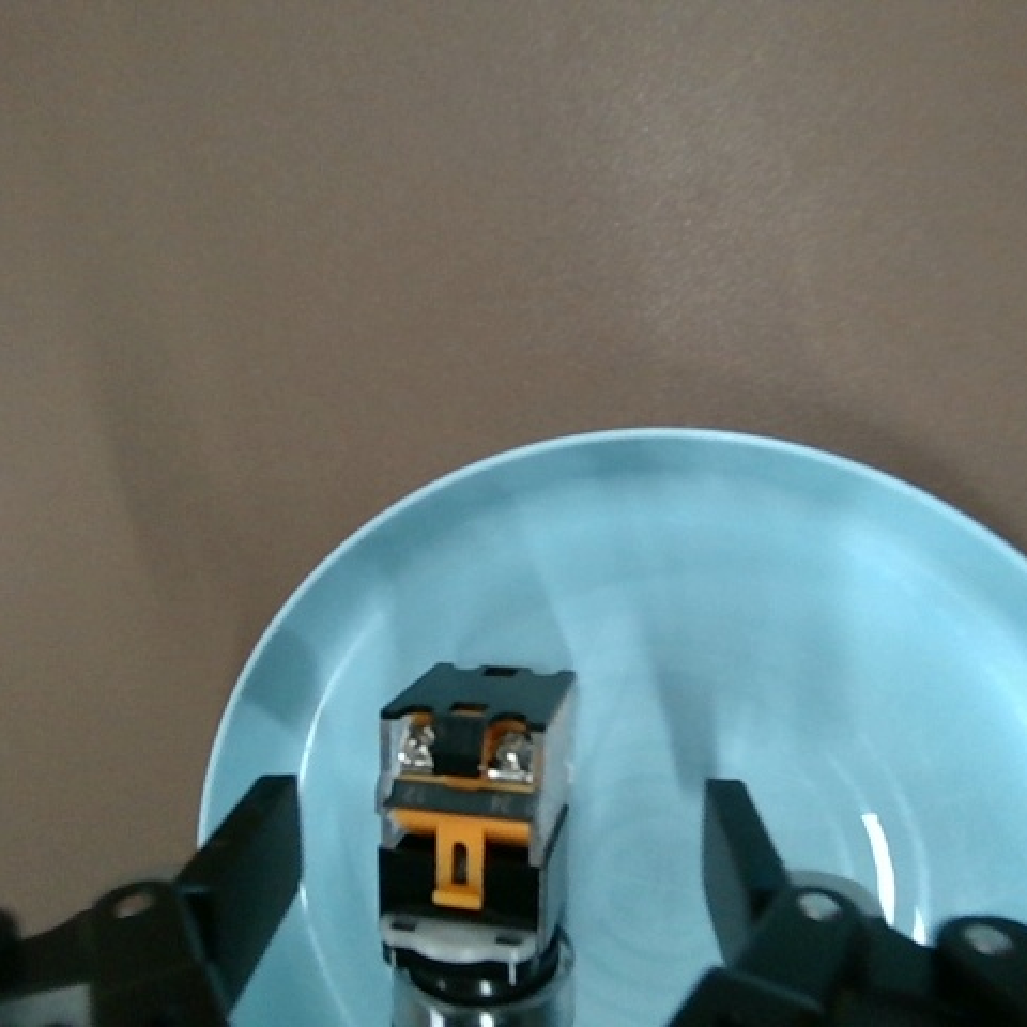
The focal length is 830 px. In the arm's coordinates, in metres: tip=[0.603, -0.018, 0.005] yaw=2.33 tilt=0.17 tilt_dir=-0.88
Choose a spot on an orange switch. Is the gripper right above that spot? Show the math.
Orange switch: pixel (478, 803)
Going straight down, the gripper lands at: (500, 836)
Gap right in the picture: about 0.002 m
Gap up in the picture: about 0.016 m
Picture right, in the arm's axes = (cos(yaw), sin(yaw)) = (cos(2.33), sin(2.33)) = (-0.688, 0.725)
Picture up, in the arm's axes = (-sin(yaw), cos(yaw)) = (-0.725, -0.688)
Move = gap right * picture right + gap up * picture up = 0.002 * (-0.688, 0.725) + 0.016 * (-0.725, -0.688) = (-0.013, -0.010) m
Target = tip + move = (0.603, -0.018) + (-0.013, -0.010) = (0.590, -0.028) m
Length of the move = sqrt((-0.013)^2 + (-0.010)^2) = 0.016 m
Lined up (within 0.02 m)? 0.016 < 0.02, so yes
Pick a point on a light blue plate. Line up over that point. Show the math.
Light blue plate: pixel (867, 645)
Going straight down, the gripper lands at: (500, 836)
Gap right in the picture: about 0.070 m
Gap up in the picture: about 0.039 m
Picture right, in the arm's axes = (cos(yaw), sin(yaw)) = (cos(2.33), sin(2.33)) = (-0.688, 0.725)
Picture up, in the arm's axes = (-sin(yaw), cos(yaw)) = (-0.725, -0.688)
Move = gap right * picture right + gap up * picture up = 0.070 * (-0.688, 0.725) + 0.039 * (-0.725, -0.688) = (-0.076, 0.024) m
Target = tip + move = (0.603, -0.018) + (-0.076, 0.024) = (0.527, 0.006) m
Length of the move = sqrt((-0.076)^2 + 0.024^2) = 0.080 m
Already lined up (within 0.02 m)? 0.080 >= 0.02, so no
